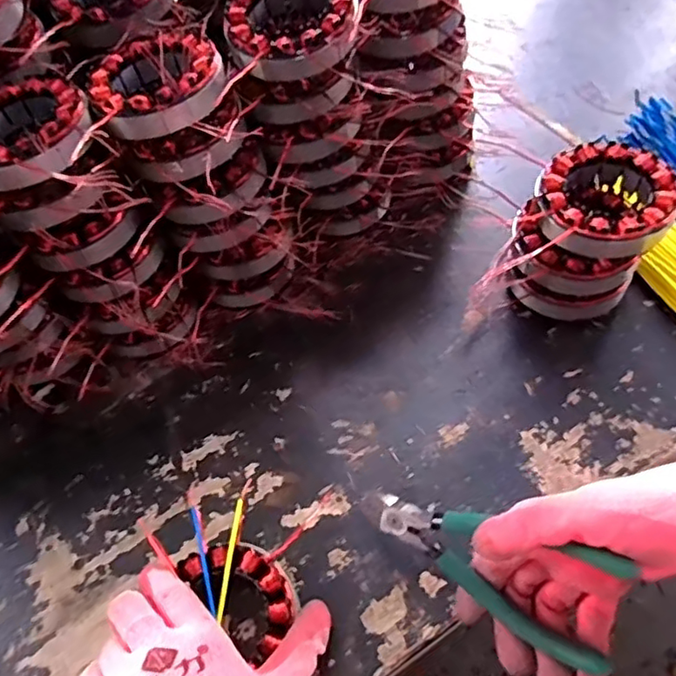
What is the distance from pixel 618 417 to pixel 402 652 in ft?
0.697

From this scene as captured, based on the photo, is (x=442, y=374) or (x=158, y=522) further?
(x=442, y=374)

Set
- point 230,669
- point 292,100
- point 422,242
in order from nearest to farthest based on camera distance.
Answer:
point 230,669 < point 292,100 < point 422,242

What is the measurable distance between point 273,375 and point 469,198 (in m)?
0.237

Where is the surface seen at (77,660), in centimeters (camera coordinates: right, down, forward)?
(-16.4, 20.3, 35.9)

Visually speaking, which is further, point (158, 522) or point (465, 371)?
point (465, 371)

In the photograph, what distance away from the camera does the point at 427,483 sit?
398mm

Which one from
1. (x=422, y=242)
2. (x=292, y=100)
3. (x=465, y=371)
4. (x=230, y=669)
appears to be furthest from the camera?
(x=422, y=242)

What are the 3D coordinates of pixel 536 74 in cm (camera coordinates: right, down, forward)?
(20.1, -26.8, 61.3)

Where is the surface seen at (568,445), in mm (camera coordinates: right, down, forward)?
(156, 73, 402)

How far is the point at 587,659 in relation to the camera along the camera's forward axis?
0.299m

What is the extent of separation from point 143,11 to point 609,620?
0.490 metres

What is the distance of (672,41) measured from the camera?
2.069 feet

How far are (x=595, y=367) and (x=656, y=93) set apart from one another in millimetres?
304

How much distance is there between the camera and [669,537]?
26.9 cm

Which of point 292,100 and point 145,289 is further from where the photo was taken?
point 145,289

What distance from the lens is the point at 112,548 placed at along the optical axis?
39.7 centimetres

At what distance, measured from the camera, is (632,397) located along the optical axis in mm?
415

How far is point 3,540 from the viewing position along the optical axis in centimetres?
40.7

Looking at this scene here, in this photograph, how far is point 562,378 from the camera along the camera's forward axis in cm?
43.1

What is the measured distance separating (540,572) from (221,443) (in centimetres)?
23.1

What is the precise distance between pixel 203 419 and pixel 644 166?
0.359m

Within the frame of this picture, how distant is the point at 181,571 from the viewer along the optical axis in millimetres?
348
